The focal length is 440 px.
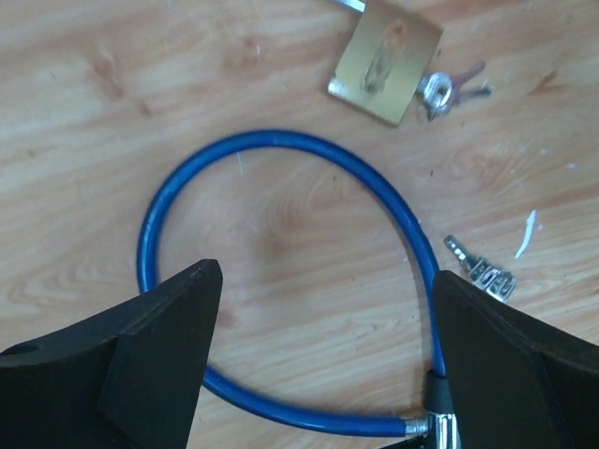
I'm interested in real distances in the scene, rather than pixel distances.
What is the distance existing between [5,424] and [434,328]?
0.252 meters

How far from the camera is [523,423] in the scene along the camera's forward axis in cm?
7.7

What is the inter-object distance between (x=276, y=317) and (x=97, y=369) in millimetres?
213

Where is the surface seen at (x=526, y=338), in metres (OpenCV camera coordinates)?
(0.046, 0.023, 0.084)

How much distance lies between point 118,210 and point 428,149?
0.665 feet

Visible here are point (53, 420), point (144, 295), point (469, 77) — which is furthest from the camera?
point (469, 77)

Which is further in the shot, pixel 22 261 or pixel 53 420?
pixel 22 261

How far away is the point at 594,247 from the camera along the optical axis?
278mm

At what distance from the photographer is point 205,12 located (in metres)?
0.276

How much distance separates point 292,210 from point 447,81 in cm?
12.7

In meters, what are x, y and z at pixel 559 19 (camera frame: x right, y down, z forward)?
(0.171, -0.135, 0.272)

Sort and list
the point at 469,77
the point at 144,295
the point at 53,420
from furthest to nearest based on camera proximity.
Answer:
1. the point at 469,77
2. the point at 144,295
3. the point at 53,420

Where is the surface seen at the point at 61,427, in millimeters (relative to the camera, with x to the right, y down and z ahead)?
(-35, 30, 65)

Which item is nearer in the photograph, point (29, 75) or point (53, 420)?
point (53, 420)

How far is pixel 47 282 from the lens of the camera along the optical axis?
28.5cm

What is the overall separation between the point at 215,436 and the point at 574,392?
0.271 meters

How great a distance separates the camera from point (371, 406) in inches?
11.22

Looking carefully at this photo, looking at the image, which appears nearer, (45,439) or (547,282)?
(45,439)

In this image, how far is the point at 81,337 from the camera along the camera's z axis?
0.279 ft

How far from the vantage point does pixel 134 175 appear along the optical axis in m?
0.281

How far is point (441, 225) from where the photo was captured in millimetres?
279

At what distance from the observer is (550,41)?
0.273 m

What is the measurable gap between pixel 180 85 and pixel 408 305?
20.4cm
